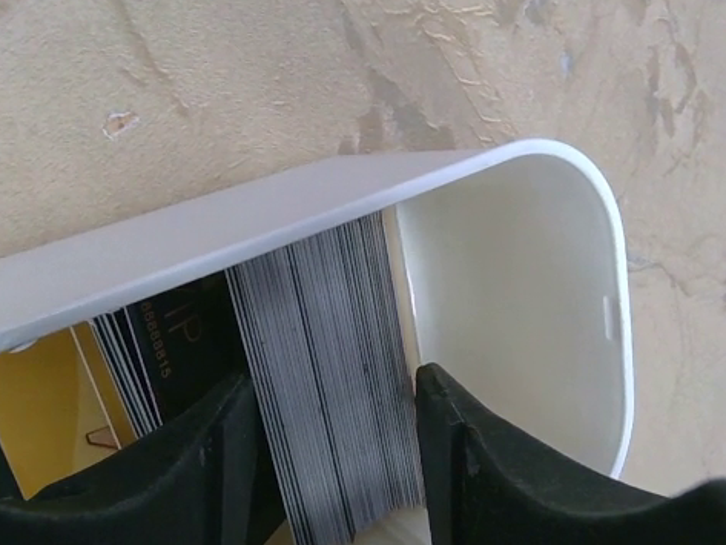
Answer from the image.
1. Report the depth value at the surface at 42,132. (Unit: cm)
14.3 centimetres.
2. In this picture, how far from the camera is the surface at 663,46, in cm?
27.1 centimetres.
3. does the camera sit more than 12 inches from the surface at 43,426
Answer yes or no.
No.
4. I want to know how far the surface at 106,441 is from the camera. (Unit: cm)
14.3 centimetres.
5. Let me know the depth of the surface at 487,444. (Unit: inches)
3.6 inches.
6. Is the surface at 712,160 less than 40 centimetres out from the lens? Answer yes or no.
Yes.
